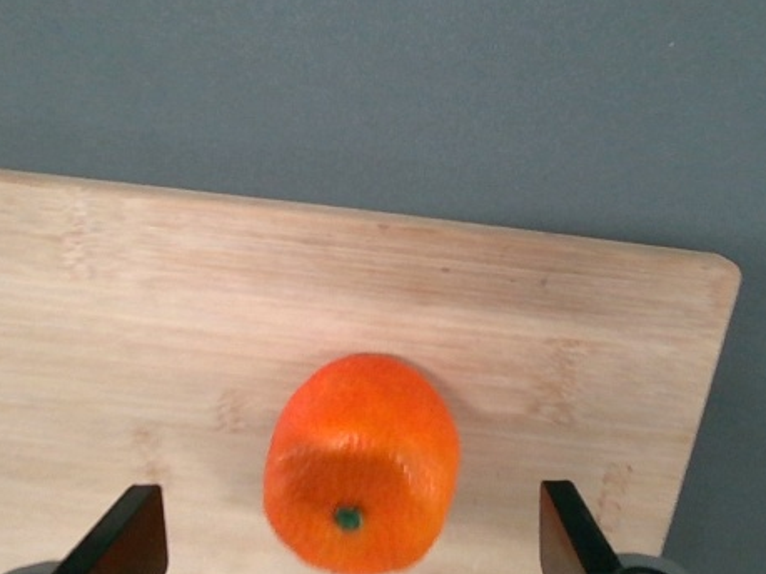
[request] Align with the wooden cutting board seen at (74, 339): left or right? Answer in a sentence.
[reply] Relative to my fingers, the wooden cutting board seen at (74, 339) is on my left.
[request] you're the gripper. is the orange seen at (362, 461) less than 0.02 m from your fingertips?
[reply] no
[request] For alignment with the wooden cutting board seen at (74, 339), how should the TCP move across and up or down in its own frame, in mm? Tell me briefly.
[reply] Go 116 mm to the left and 31 mm up.
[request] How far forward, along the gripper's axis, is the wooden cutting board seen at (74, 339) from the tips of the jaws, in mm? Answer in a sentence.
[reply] The wooden cutting board seen at (74, 339) lies ahead of the gripper tips, along the gripper axis, by 90 mm.
